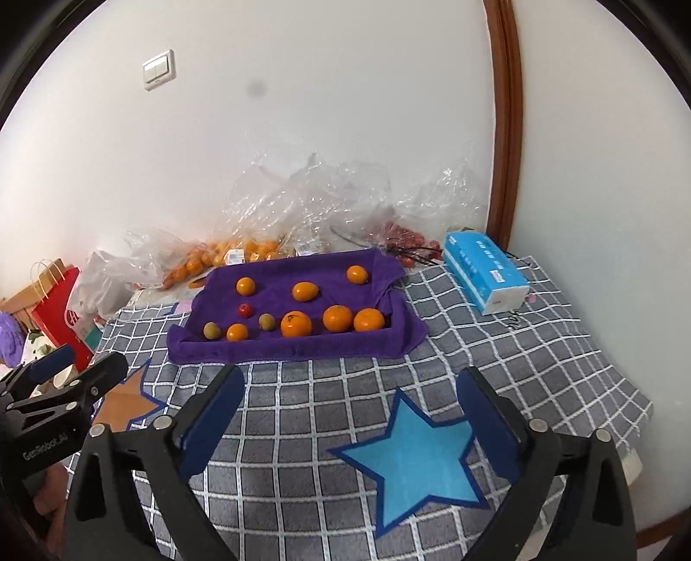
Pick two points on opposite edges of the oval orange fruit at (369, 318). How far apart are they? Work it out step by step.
True size ≈ 4.1 cm
Endpoints: (353, 321), (383, 317)
Size in the image = √((383 - 353)² + (321 - 317)²) = 30 px
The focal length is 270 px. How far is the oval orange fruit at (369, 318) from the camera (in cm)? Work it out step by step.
Depth = focal length · true size / size in the image = 270 · 4.1 / 30 = 36.9 cm
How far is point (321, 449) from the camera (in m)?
0.246
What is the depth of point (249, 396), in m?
0.303
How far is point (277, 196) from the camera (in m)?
0.522
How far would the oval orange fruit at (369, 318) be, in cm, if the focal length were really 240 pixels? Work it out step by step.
Depth = focal length · true size / size in the image = 240 · 4.1 / 30 = 32.8 cm
